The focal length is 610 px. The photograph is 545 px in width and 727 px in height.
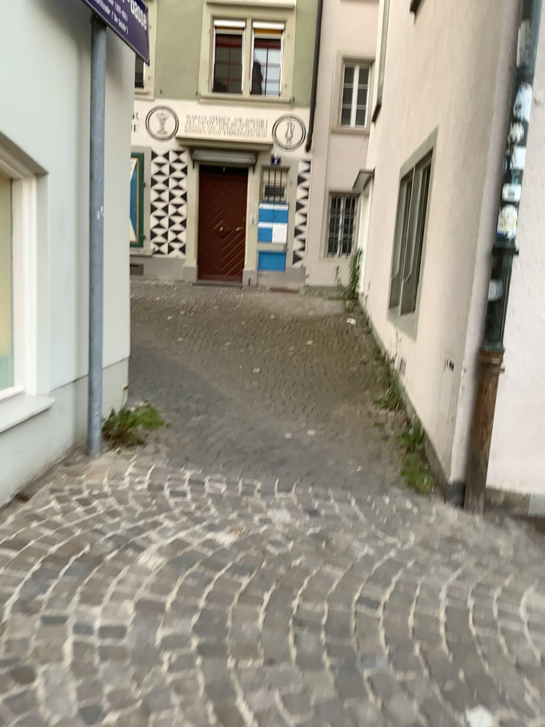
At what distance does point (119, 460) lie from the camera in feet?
11.6

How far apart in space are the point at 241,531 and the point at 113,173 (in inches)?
91.2

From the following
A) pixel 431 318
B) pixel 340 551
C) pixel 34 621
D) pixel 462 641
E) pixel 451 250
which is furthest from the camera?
pixel 431 318

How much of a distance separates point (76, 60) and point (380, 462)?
2956mm

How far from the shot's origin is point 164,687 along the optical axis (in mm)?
1848

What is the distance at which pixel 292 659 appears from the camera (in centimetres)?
205

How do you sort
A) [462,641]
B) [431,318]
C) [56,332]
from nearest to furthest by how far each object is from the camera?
[462,641]
[56,332]
[431,318]

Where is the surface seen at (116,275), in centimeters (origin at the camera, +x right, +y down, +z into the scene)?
(-104, -57, 400)

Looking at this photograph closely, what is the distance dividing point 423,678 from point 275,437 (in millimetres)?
2439

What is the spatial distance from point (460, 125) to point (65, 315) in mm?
2653

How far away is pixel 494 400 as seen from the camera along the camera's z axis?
3.37 metres

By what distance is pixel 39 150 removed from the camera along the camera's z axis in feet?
9.57

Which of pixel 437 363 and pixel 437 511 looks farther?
pixel 437 363

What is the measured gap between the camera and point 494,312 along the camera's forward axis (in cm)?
327

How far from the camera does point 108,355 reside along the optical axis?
3.97 meters

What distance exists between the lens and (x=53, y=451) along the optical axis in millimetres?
3273

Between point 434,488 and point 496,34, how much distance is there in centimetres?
256

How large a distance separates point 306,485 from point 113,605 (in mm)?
1553

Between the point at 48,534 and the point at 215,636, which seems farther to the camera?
the point at 48,534

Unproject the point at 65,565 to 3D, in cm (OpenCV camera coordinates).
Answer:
(-83, 81, 241)

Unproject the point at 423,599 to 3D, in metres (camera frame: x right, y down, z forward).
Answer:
(0.61, 0.97, 2.48)

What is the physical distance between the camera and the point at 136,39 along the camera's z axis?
3416 mm

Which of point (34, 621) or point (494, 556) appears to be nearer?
point (34, 621)
